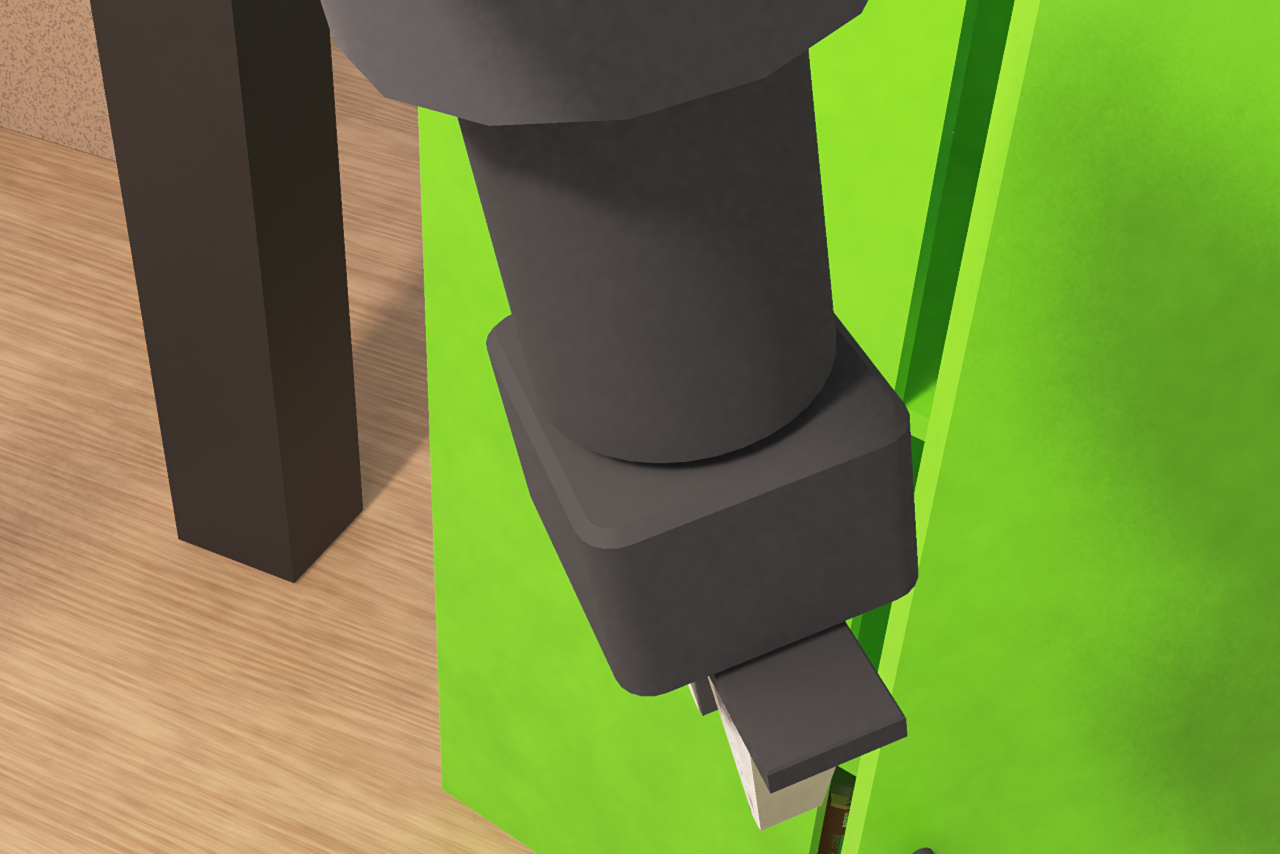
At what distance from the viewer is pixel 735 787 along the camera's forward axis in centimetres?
113.8

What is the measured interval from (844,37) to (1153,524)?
32.4cm

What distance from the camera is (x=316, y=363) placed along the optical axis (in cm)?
150.5

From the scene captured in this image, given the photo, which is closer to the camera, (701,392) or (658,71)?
(658,71)

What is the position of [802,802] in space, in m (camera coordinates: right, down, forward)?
(0.032, 0.073, 0.314)

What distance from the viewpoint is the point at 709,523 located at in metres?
0.240

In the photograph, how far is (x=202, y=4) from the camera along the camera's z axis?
48.73 inches

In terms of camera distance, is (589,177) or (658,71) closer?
(658,71)

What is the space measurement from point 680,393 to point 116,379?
1.727 metres

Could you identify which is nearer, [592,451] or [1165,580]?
[592,451]

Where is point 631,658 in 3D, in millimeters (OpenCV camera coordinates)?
(-1, 37, 255)

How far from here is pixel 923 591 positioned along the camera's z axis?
1.861 feet

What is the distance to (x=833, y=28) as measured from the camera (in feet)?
0.624

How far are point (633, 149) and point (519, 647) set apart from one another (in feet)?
3.427

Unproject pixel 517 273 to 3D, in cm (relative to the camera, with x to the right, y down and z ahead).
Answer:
(-1.7, -2.2, 22.7)

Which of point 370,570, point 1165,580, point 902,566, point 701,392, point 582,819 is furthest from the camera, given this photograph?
point 370,570

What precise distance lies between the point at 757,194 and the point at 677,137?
0.055ft

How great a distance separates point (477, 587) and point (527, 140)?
1032 mm

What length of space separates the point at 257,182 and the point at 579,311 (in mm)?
1161

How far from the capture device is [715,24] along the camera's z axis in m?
0.179

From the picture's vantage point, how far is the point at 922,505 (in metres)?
0.550

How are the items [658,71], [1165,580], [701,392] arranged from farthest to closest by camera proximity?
[1165,580], [701,392], [658,71]

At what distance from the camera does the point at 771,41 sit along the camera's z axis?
184mm
